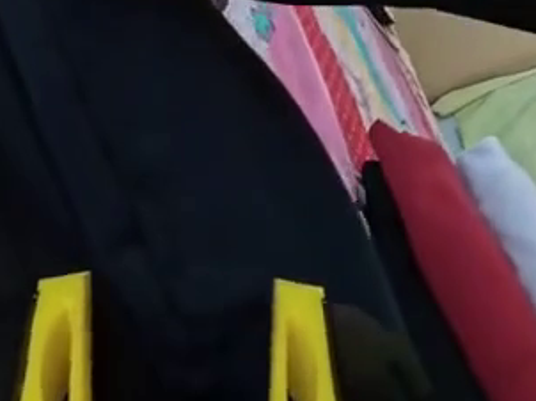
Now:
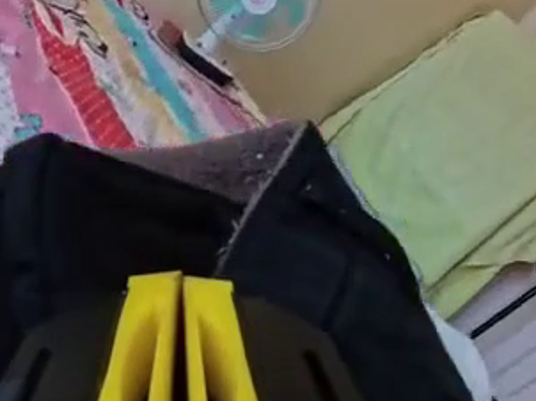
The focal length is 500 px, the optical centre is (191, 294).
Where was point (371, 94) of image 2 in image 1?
[507, 79]
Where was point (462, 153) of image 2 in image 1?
out of view
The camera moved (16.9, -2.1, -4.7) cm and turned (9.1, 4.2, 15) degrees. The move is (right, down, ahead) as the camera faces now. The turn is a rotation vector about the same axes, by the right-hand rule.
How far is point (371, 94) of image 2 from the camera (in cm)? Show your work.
Match in image 1: (507, 79)
Lens distortion: too large to triangulate
Depth ≈ 207.7 cm
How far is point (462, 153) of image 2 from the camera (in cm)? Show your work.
Match in image 1: out of view, so can't triangulate
Depth ≈ 186.9 cm
